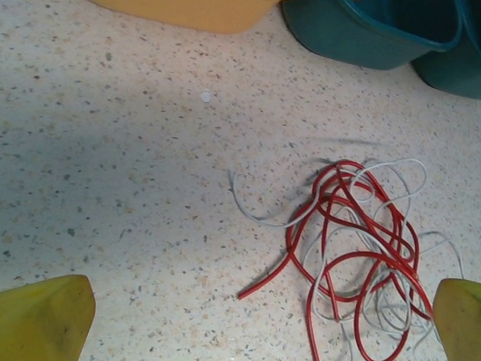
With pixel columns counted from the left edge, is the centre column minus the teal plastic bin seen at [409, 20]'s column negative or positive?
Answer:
negative
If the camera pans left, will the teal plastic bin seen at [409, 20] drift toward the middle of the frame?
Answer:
no
